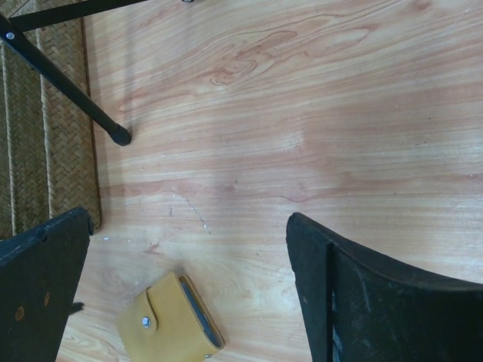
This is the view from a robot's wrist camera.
<question>What forward distance along the tool axis separates the fingertips from the woven tray at (25,148)?
[1] 8.5 inches [2] 2.9 inches [3] 4.1 inches [4] 5.9 inches</question>
<answer>[1]</answer>
<question>Determine how far the end effector tips are from the card holder at (168,329).
[1] 7.7 inches [2] 12.1 inches</question>
<answer>[1]</answer>
<question>Looking at the image, is the woven tray at (25,148) situated on the gripper's left or right?
[1] left [2] right</question>
<answer>[1]</answer>
